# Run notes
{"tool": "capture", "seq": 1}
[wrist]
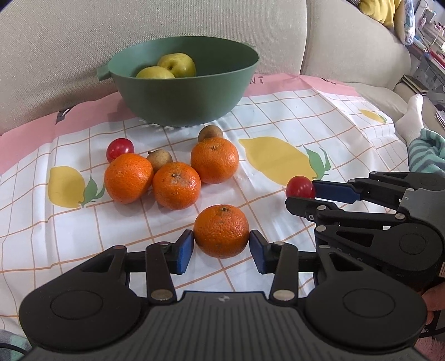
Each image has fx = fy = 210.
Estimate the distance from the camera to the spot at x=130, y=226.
176 millimeters

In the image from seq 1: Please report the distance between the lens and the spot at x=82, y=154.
205 millimeters

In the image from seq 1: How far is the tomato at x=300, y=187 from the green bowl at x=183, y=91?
143 millimeters

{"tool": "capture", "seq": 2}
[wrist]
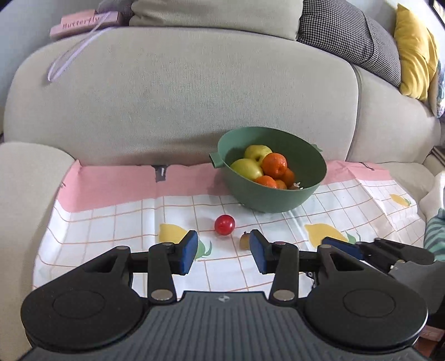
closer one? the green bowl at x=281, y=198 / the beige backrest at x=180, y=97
the green bowl

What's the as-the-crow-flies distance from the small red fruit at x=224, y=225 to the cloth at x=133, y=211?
150 millimeters

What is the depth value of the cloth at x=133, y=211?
315 millimeters

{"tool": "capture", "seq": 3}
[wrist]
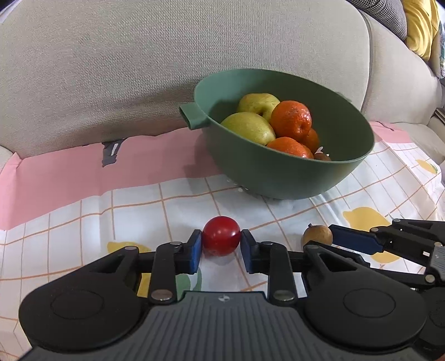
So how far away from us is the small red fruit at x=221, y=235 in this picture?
143 millimeters

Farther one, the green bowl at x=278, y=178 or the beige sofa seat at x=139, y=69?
the beige sofa seat

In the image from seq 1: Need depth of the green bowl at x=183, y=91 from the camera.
178 millimeters

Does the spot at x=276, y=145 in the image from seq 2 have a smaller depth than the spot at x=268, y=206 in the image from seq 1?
no

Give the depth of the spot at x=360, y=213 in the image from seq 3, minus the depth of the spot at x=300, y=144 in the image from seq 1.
-59 millimeters

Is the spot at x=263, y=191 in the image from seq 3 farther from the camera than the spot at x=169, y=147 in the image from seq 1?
no

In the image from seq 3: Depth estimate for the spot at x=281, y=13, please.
237 millimeters

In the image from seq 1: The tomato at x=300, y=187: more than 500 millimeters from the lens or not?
no

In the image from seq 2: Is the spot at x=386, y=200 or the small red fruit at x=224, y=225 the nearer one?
the small red fruit at x=224, y=225

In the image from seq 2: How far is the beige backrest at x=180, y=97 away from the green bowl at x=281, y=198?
269 millimeters

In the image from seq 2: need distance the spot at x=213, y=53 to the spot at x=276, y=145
235 millimeters

